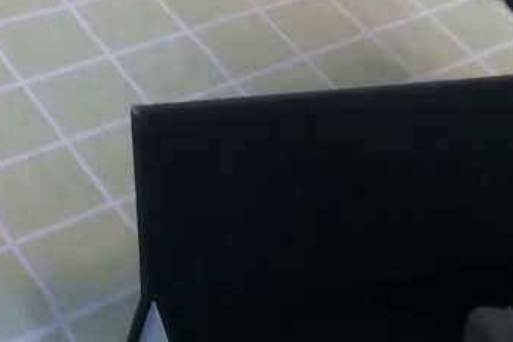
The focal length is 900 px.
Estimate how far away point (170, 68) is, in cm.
44.3
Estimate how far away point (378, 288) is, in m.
0.334
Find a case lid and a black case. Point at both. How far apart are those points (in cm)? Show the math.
Case lid: at (318, 195), depth ≈ 32.0 cm
Black case: at (327, 233), depth ≈ 32.4 cm
Gap across the image ≈ 1.4 cm
Depth gap = 32.4 − 32.0 = 0.4 cm
Total distance = √(gap across the image² + depth gap²) = √(1.4² + 0.4²) = 1.5 cm
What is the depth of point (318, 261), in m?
0.325
